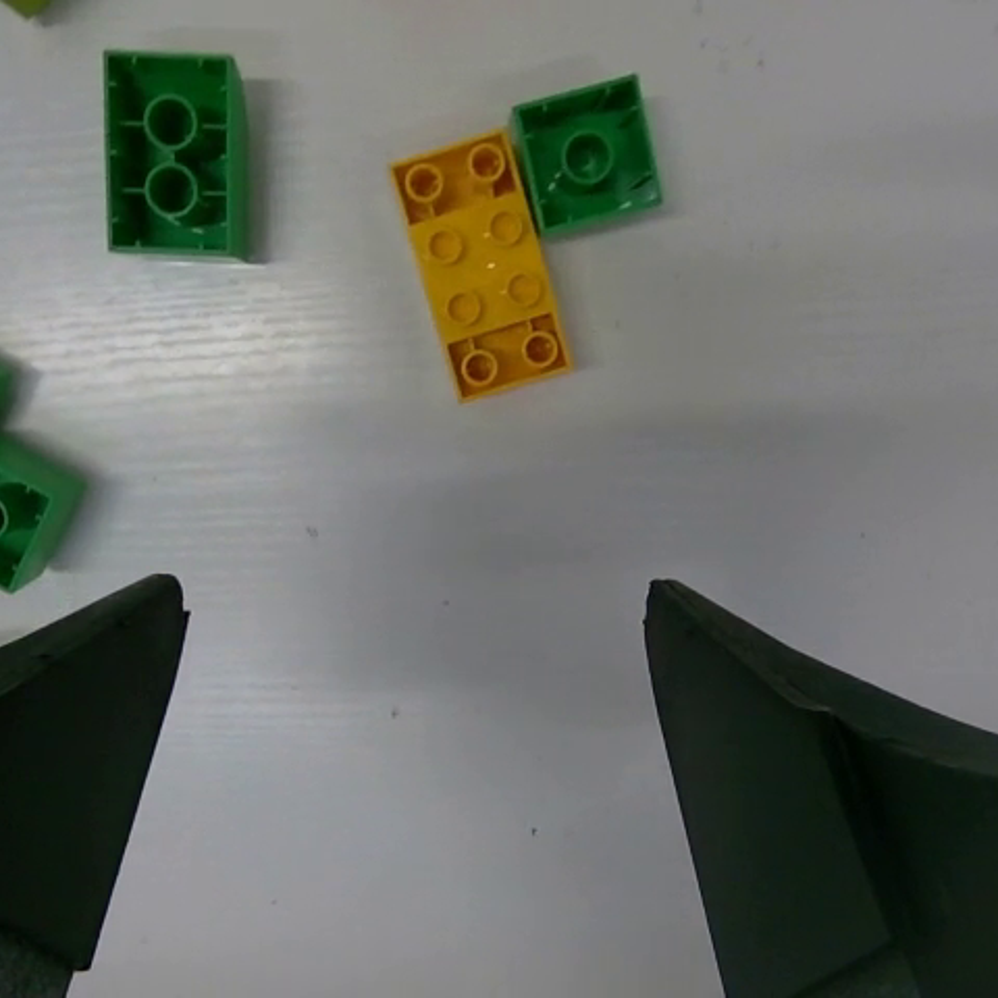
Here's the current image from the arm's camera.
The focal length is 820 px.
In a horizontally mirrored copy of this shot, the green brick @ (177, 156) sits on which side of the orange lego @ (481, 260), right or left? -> right
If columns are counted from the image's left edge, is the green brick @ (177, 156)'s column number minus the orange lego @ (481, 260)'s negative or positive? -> negative
